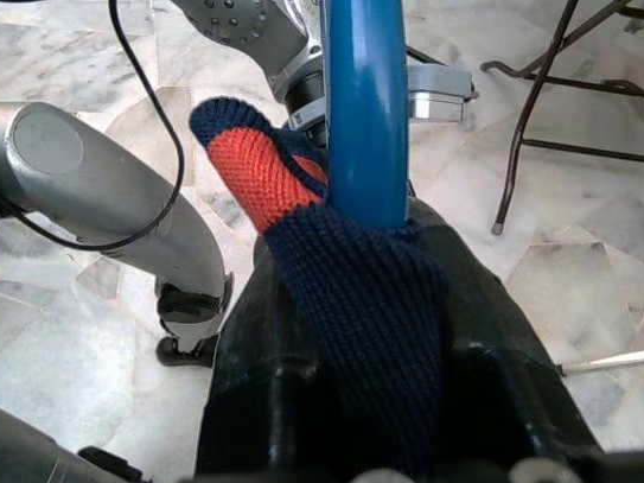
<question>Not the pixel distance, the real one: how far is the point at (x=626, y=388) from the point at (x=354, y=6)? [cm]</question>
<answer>They're about 122.3 cm apart.</answer>
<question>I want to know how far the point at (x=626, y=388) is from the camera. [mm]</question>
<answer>The point at (x=626, y=388) sits about 1032 mm away.</answer>
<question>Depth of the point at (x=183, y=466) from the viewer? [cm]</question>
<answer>The camera is 87.8 cm from the point at (x=183, y=466).</answer>
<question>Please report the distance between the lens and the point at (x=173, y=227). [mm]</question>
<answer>471 mm or so.</answer>
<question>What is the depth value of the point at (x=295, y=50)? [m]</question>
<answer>The point at (x=295, y=50) sits about 0.303 m away.</answer>
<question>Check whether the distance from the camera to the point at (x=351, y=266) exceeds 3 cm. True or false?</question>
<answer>true</answer>
